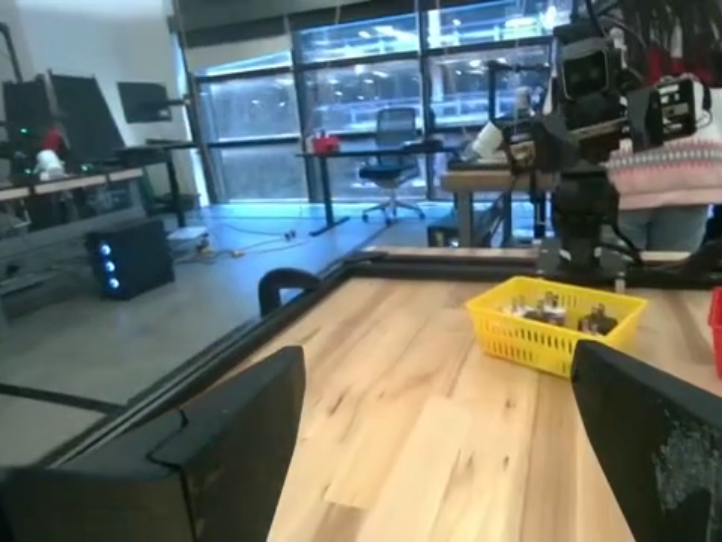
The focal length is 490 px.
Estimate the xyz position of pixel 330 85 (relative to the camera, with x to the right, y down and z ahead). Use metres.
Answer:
(-0.281, -1.754, 4.647)

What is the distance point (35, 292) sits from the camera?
139.34 inches

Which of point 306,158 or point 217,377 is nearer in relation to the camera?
point 217,377

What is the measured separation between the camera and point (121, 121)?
412.0cm

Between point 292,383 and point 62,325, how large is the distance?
359.0 cm

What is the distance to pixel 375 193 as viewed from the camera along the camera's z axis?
4.847 meters

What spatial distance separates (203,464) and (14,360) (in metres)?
3.254

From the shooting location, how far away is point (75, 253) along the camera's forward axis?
3661 mm

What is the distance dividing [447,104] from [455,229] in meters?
2.154

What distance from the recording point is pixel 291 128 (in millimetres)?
4871

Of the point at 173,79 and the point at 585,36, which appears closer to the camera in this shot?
the point at 585,36

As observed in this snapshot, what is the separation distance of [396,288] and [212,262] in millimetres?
3688

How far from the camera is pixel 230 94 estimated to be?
4.975 m

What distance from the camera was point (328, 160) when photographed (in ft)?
16.111

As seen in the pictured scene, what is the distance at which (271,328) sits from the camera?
2.052 ft

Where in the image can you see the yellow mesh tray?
(540, 345)

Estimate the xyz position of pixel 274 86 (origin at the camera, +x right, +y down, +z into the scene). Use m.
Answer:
(-0.828, -1.788, 4.816)

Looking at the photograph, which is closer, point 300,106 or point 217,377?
point 217,377
